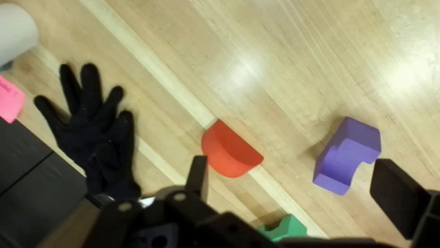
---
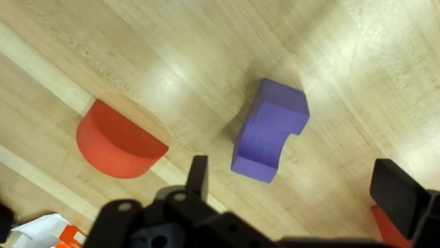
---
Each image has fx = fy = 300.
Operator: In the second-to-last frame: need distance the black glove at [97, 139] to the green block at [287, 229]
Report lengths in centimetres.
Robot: 29.5 cm
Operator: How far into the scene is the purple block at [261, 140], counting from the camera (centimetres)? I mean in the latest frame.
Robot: 24.3 cm
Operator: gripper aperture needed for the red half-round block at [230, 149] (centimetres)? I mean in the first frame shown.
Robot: 5.2 cm
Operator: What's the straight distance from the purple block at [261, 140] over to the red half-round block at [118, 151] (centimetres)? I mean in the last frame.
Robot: 12.1 cm
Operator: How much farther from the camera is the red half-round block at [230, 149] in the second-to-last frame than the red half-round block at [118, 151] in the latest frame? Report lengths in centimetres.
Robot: 10.7 cm
